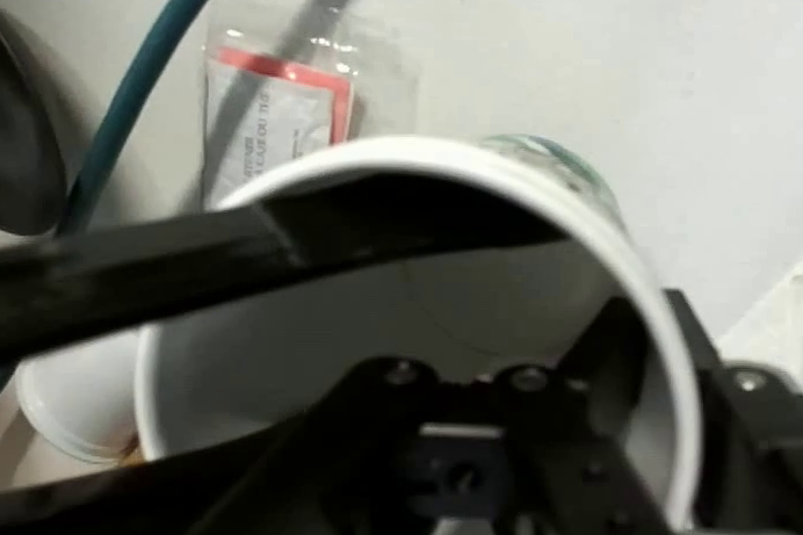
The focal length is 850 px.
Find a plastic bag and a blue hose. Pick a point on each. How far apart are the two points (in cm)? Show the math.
Plastic bag: at (309, 78), depth ≈ 27.0 cm
Blue hose: at (189, 0), depth ≈ 23.6 cm
Offset across the image ≈ 3.0 cm
Depth offset = 27.0 - 23.6 = 3.4 cm
Distance = √(offset across the image² + depth offset²) = √(3.0² + 3.4²) = 4.5 cm
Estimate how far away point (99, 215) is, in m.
0.304
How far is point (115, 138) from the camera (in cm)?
25.5
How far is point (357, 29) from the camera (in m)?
0.266
